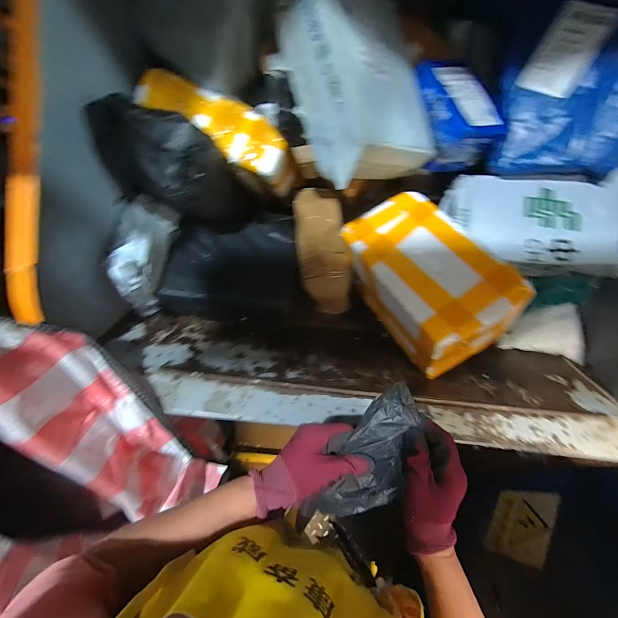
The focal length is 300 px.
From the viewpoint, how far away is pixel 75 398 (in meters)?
0.46

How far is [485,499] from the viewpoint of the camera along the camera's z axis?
31.84 inches

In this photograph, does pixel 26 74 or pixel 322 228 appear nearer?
pixel 26 74

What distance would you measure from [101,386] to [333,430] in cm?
38.1

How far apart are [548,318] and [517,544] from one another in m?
0.48

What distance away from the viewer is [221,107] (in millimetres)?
575

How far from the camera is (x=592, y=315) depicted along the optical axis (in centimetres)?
61.9

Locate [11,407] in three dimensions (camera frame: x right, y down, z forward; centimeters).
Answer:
(-37.2, 12.3, 37.7)

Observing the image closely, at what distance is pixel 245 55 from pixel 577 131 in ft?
1.93

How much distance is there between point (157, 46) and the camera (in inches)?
23.48

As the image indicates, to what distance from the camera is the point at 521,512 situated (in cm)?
68.6

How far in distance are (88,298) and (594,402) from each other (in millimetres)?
983

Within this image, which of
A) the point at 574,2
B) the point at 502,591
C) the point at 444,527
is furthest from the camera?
the point at 502,591

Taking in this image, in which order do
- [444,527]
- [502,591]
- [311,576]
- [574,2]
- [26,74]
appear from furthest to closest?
[502,591]
[574,2]
[26,74]
[444,527]
[311,576]

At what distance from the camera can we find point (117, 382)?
1.591 ft

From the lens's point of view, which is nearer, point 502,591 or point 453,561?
point 453,561

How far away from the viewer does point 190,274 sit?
2.065 ft

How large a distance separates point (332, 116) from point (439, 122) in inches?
8.01

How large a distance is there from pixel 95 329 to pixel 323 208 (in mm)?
556

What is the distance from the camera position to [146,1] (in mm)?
564

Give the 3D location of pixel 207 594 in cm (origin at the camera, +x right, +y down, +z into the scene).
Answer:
(-6.8, 19.2, 20.3)

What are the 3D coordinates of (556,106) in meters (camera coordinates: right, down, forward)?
(0.421, -0.343, 0.512)
